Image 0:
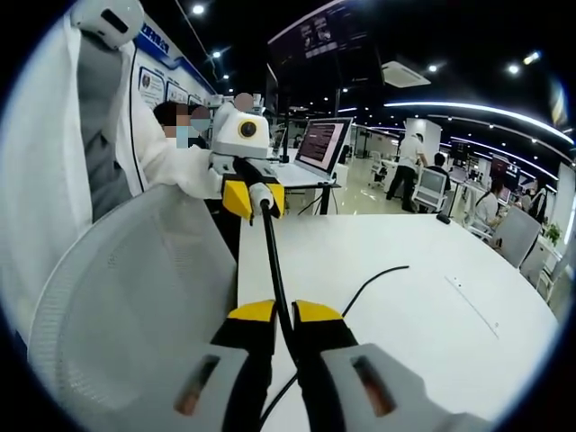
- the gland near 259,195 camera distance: 7.1 in.
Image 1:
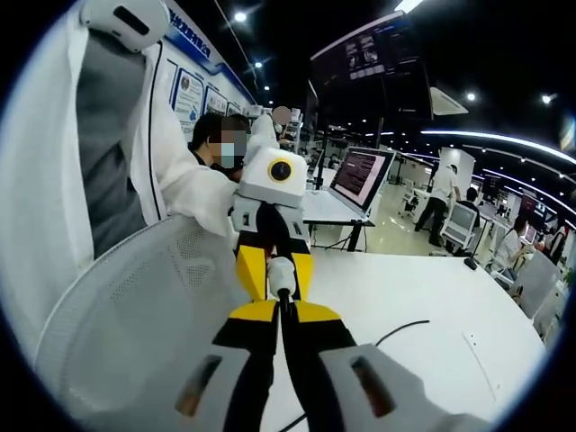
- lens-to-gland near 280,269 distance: 5.6 in.
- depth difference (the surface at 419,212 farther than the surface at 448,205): 38.6 in.
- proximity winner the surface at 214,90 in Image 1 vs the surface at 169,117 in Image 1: The surface at 169,117 in Image 1.
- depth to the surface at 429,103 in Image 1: 13.0 in.
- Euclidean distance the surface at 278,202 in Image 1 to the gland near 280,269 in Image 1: 4.1 in.
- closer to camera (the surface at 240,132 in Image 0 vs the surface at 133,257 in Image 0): The surface at 133,257 in Image 0.
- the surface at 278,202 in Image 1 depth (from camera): 8.9 in.
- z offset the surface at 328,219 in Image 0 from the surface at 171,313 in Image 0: 20.2 in.
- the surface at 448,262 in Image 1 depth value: 26.5 in.
